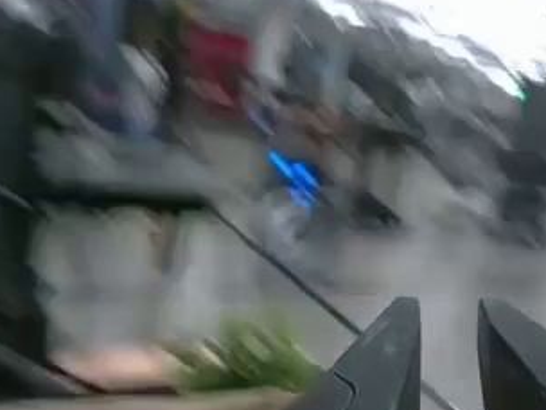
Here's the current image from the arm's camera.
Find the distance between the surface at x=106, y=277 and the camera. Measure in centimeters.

It's about 301.8 centimeters away.

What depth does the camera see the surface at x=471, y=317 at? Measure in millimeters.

The camera is 3429 millimeters from the surface at x=471, y=317.

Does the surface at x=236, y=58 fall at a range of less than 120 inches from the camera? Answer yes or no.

no

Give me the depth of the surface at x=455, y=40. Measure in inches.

About 163.9 inches from the camera.

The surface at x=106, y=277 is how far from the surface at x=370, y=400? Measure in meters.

Just about 3.074 meters.

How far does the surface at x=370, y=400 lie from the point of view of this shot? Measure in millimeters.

Roughly 65 millimeters from the viewpoint.

